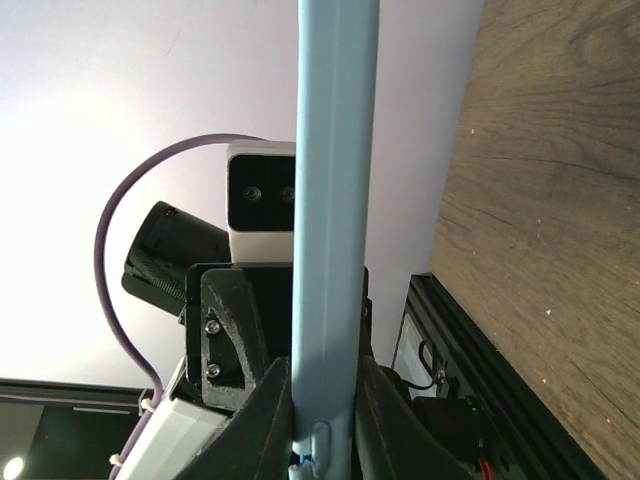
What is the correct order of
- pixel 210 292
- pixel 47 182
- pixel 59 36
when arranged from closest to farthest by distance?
1. pixel 210 292
2. pixel 59 36
3. pixel 47 182

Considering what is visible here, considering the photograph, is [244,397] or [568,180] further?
[568,180]

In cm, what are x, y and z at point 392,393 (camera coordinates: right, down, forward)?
(1.4, 2.9, 7.3)

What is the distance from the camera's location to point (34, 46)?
0.53 meters

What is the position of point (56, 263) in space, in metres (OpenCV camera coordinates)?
(-0.431, 0.039, 0.637)

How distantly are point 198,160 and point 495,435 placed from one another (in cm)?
51.6

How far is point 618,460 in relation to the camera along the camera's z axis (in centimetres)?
24.0

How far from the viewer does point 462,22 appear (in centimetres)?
55.7

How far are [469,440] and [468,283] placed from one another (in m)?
0.17

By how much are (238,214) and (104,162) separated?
495mm

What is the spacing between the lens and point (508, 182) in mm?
395

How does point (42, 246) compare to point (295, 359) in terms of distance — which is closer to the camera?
point (295, 359)

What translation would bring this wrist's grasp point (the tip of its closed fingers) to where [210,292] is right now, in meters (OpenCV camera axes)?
(-0.050, -0.011, 0.079)

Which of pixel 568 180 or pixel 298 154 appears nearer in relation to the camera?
pixel 298 154

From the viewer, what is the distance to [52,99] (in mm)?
555

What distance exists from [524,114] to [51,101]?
0.62 meters

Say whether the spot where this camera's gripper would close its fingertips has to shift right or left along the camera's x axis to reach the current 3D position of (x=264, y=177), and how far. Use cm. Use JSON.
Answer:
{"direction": "left", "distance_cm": 2.8}

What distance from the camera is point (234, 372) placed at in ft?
0.60

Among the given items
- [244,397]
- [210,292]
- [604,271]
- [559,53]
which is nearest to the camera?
[244,397]

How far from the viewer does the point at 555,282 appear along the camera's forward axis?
31.0 centimetres

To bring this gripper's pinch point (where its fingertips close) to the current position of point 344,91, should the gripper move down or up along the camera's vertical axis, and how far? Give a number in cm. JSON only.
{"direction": "up", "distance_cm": 5.8}

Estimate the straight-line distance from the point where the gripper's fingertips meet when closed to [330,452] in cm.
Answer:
2.1

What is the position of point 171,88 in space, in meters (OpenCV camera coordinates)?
(-0.212, -0.219, 0.561)

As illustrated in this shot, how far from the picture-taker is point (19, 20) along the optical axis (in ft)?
1.72

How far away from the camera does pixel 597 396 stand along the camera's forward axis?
25.9 cm

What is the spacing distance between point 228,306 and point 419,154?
519 mm

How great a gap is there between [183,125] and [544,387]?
54.8 cm
